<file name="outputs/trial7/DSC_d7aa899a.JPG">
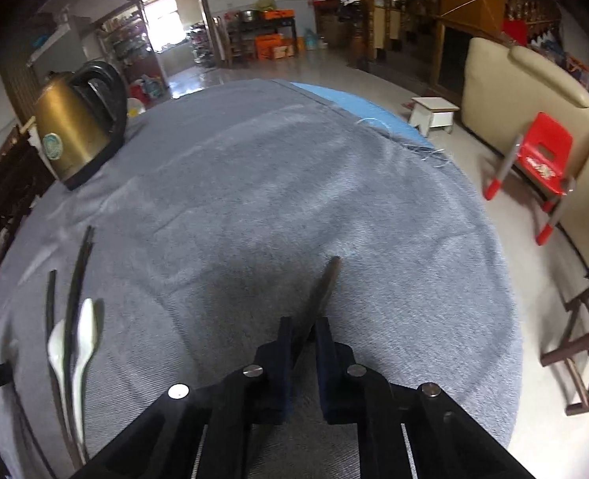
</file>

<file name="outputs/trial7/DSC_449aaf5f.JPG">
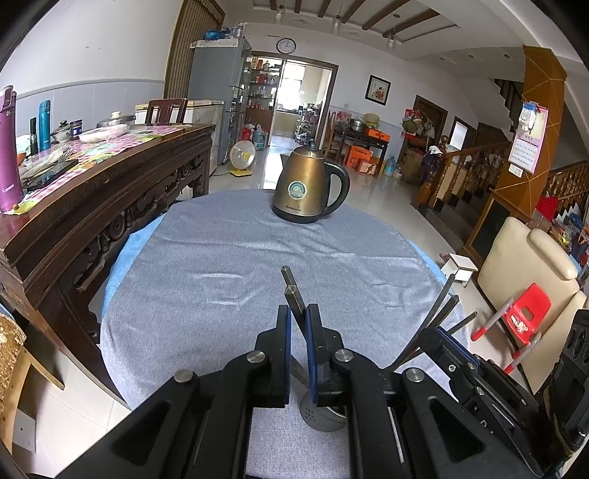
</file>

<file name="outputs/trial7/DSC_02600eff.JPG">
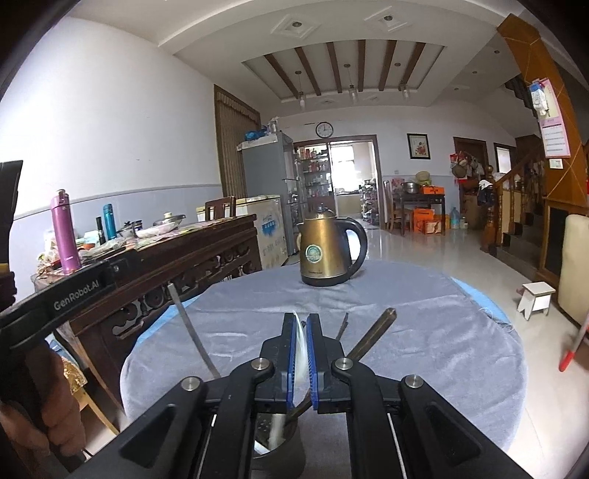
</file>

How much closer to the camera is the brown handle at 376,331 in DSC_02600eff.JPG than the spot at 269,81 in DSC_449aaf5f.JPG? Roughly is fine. 3744 mm.
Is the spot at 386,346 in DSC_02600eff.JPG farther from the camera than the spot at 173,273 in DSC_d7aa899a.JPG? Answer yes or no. Yes.
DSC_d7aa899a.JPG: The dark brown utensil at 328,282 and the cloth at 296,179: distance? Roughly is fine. Approximately 100 mm.
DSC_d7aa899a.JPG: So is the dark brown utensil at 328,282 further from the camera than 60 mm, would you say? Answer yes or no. Yes.
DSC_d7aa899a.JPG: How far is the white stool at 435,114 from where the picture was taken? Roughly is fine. Approximately 1157 mm.
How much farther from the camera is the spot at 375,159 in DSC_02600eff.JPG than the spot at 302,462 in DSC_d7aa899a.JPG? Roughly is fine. 4157 mm.
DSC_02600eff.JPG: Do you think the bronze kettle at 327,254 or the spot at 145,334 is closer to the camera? The spot at 145,334.
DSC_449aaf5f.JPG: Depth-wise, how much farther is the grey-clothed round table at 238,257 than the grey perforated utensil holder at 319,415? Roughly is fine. Approximately 295 mm.
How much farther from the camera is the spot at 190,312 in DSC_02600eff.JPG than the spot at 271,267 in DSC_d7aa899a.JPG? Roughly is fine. 408 mm.
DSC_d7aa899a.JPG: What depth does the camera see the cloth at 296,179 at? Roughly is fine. Approximately 206 mm.
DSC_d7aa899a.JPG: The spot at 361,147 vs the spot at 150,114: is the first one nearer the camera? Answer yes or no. Yes.
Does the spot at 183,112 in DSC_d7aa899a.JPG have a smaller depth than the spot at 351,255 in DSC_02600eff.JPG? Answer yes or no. Yes.
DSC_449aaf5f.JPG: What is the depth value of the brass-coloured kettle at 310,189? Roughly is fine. Approximately 641 mm.
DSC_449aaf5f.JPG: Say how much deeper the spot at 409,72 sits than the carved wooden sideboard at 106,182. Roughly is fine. Approximately 3208 mm.
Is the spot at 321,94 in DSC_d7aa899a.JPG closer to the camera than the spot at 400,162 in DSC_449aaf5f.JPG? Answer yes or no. Yes.
